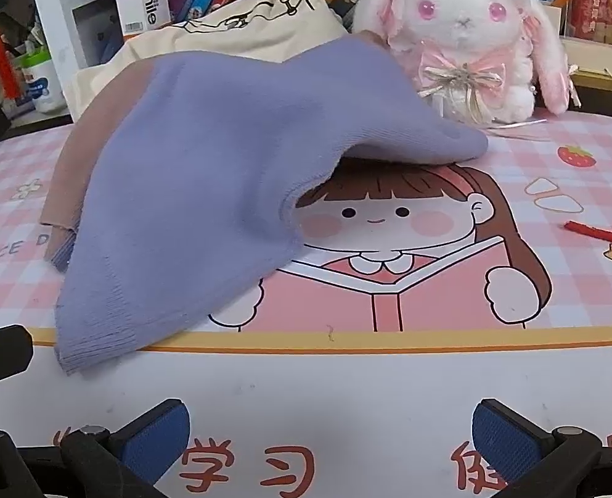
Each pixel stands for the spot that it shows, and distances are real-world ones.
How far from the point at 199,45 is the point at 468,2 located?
286 millimetres

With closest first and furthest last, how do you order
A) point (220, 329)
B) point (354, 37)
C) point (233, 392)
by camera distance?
1. point (233, 392)
2. point (220, 329)
3. point (354, 37)

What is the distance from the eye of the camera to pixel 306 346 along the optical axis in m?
0.23

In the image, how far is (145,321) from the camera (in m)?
0.24

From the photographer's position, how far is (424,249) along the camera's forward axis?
0.927 ft

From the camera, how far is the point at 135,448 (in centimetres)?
9.5

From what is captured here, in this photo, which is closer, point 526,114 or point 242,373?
point 242,373

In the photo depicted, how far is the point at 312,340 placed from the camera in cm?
23.6

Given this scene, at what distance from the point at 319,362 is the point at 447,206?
157 millimetres

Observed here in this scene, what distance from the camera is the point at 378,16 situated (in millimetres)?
387

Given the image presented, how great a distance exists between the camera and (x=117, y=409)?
21.4 cm

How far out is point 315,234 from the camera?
30.4 centimetres

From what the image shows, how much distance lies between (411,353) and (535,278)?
0.320 feet

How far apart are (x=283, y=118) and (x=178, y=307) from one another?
0.13 meters

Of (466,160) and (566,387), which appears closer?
(566,387)

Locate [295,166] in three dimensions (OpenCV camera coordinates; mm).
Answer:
(-6, -46, 258)

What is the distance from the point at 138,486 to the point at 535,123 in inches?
18.23

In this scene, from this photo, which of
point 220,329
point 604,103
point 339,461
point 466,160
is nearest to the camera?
point 339,461

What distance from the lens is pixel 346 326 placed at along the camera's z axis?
241 mm

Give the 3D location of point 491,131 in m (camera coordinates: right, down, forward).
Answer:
(0.172, -0.113, 0.398)

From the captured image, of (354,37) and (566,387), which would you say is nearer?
(566,387)

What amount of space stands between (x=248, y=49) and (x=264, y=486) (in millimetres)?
428

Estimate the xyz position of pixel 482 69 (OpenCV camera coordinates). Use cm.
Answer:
(15.7, -16.6, 37.5)
